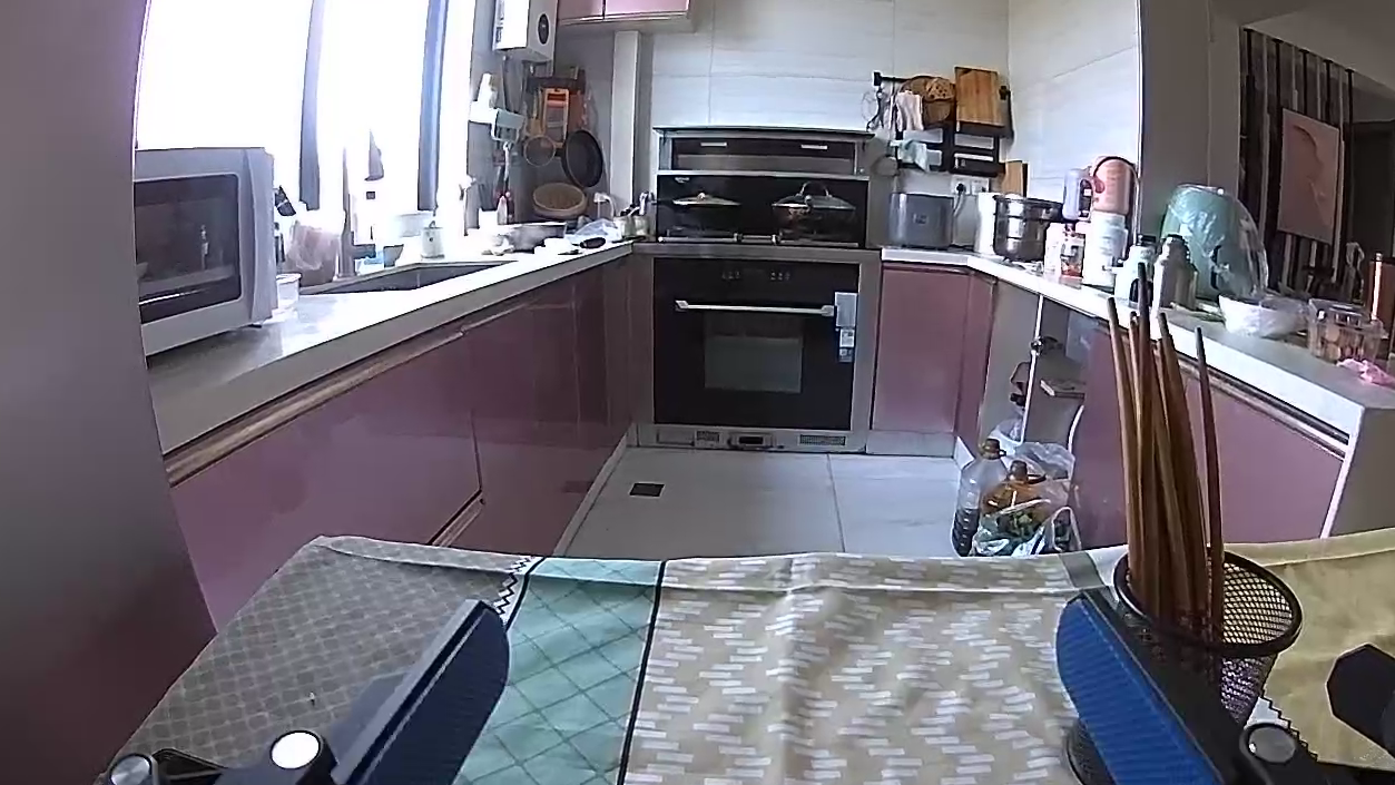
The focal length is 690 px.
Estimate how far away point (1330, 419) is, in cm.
65.1
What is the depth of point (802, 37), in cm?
265.6
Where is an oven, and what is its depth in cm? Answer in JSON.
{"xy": [760, 339], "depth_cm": 249.9}
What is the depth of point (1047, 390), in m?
1.776
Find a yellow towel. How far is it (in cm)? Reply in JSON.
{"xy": [1347, 590], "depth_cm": 37.8}
